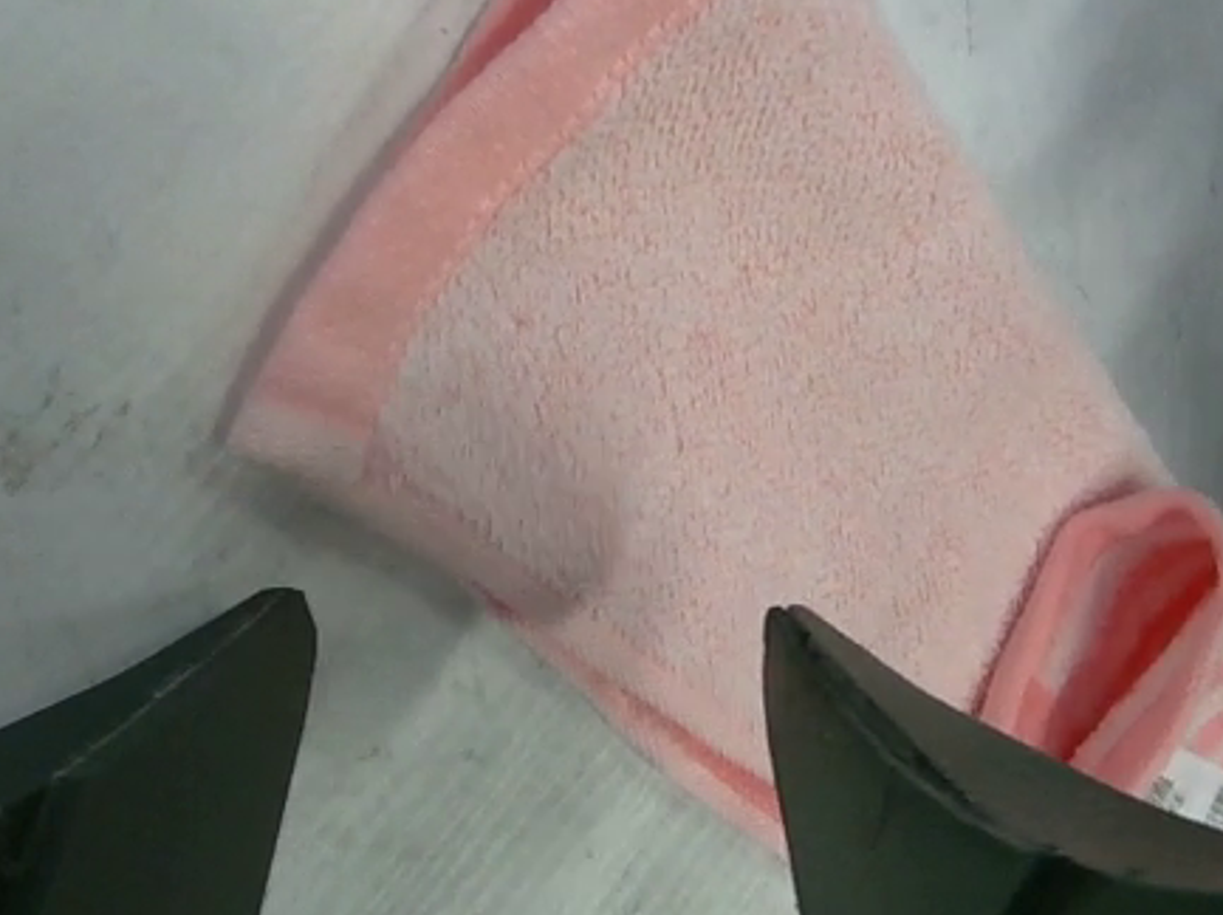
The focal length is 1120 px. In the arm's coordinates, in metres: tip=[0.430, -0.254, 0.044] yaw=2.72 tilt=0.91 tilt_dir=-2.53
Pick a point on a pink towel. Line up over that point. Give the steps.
Pink towel: at (679, 343)
Spot straight below the gripper: (447, 589)
Gap right in the image ≈ 0.045 m
Gap up in the image ≈ 0.038 m
Image right, in the arm's axes = (cos(yaw), sin(yaw)) = (cos(2.72), sin(2.72)) = (-0.912, 0.409)
Image up, in the arm's axes = (-sin(yaw), cos(yaw)) = (-0.409, -0.912)
Move = gap right · image right + gap up · image up = 0.045 · (-0.912, 0.409) + 0.038 · (-0.409, -0.912) = (-0.057, -0.016) m
Target = tip + move = (0.430, -0.254) + (-0.057, -0.016) = (0.373, -0.270) m
Distance to move = √((-0.057)² + (-0.016)²) = 0.059 m
Already lined up (within 0.02 m)? 0.059 ≥ 0.02, so no
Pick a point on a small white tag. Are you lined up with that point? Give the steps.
Small white tag: at (1193, 789)
Spot straight below the gripper: (447, 589)
Gap right in the image ≈ 0.175 m
Gap up in the image ≈ -0.062 m
Image right, in the arm's axes = (cos(yaw), sin(yaw)) = (cos(2.72), sin(2.72)) = (-0.912, 0.409)
Image up, in the arm's axes = (-sin(yaw), cos(yaw)) = (-0.409, -0.912)
Move = gap right · image right + gap up · image up = 0.175 · (-0.912, 0.409) + (-0.062) · (-0.409, -0.912) = (-0.134, 0.128) m
Target = tip + move = (0.430, -0.254) + (-0.134, 0.128) = (0.296, -0.126) m
Distance to move = √((-0.134)² + 0.128²) = 0.185 m
Lined up (within 0.02 m)? 0.185 ≥ 0.02, so no
